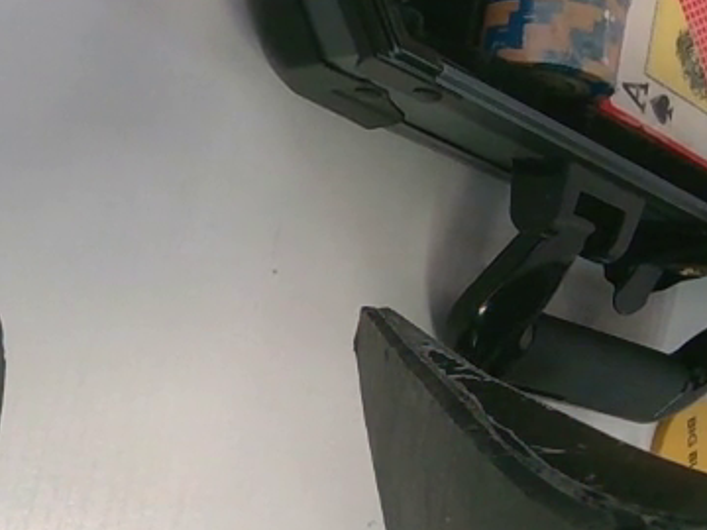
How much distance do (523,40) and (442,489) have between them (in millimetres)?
142

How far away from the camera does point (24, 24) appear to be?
0.165m

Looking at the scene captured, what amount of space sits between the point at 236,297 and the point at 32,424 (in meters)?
0.059

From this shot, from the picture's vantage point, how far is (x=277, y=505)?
0.738 feet

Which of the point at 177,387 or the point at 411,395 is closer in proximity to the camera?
the point at 411,395

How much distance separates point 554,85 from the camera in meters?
0.223

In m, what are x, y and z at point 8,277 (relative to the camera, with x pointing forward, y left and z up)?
(0.168, 0.072, -0.003)

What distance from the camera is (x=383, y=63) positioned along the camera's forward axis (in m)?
0.172

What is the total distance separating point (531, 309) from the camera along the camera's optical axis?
0.807ft

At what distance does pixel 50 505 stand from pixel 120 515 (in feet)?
0.061

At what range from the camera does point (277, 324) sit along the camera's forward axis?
21.9 centimetres

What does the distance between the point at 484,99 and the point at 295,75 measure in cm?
4.1

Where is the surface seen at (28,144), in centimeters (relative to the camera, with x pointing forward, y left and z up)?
(16.8, 6.8, 2.5)

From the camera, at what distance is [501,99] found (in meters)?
0.192

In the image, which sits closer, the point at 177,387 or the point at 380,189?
the point at 177,387

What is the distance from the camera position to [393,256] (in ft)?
0.803

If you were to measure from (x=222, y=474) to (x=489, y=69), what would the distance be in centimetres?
11.6

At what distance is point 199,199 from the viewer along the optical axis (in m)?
0.198

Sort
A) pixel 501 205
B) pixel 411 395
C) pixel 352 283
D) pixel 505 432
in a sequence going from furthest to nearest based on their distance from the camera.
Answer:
1. pixel 501 205
2. pixel 352 283
3. pixel 411 395
4. pixel 505 432

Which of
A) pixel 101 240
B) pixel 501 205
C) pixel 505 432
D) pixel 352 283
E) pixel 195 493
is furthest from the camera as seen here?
pixel 501 205

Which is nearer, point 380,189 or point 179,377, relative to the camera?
point 179,377

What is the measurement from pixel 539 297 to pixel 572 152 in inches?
1.86

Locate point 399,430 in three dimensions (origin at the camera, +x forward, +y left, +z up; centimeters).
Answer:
(12.4, -0.6, -2.3)
